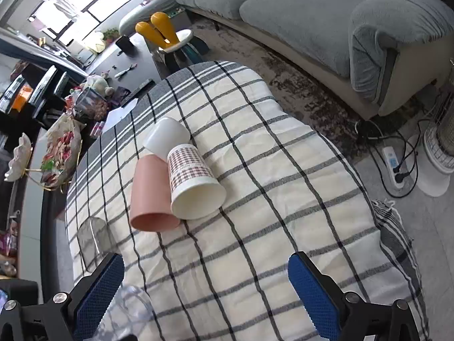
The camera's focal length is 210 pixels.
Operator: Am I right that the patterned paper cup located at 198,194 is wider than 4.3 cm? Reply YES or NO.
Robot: YES
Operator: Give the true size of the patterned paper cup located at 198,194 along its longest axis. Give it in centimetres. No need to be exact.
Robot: 10 cm
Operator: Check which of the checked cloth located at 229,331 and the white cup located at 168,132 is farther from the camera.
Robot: the white cup
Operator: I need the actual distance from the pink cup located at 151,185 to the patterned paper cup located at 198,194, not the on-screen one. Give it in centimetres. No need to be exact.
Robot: 7 cm
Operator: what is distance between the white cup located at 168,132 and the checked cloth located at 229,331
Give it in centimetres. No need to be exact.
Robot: 30 cm
